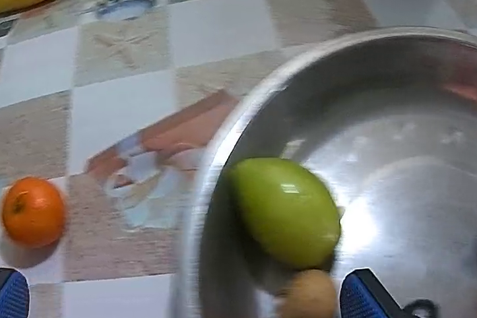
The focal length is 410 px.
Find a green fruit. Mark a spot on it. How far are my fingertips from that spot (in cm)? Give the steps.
Where the fingertips would meet: pixel (184, 272), depth ≈ 12.9 cm
Green fruit: pixel (286, 212), depth ≈ 15.3 cm
Forward = object depth - fingertip depth = 15.3 - 12.9 = 2.4 cm
Right of the fingertips ≈ 4.0 cm
Down from the fingertips ≈ -1.6 cm
Total distance = sqrt(forward^2 + right^2 + down^2) = sqrt(2.4^2 + 4.0^2 + (-1.6)^2) = 4.9 cm
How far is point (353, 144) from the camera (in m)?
0.194
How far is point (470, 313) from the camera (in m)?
0.142
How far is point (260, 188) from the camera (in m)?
0.160
